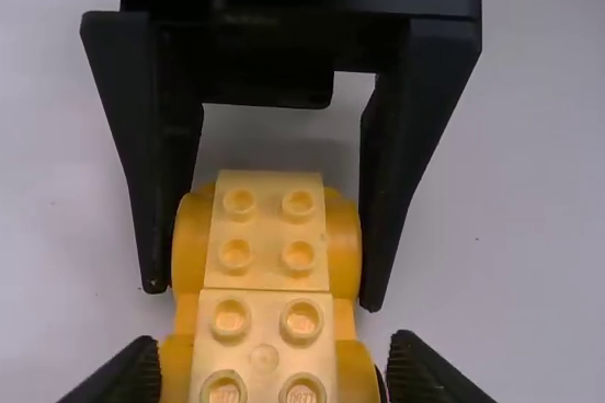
Is the pale yellow block seen at <262, 395> within a radius of 2.1 cm around the gripper fingertips? Reply YES or NO. YES.
